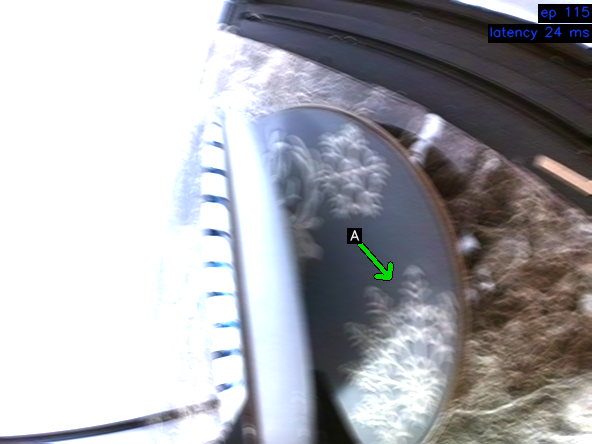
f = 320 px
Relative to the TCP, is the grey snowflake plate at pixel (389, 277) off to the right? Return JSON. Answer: {"answer": true}
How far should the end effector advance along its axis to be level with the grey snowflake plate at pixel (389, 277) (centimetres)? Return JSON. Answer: {"answer_cm": 4.0}
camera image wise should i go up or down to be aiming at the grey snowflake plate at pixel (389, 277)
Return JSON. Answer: {"answer": "up"}
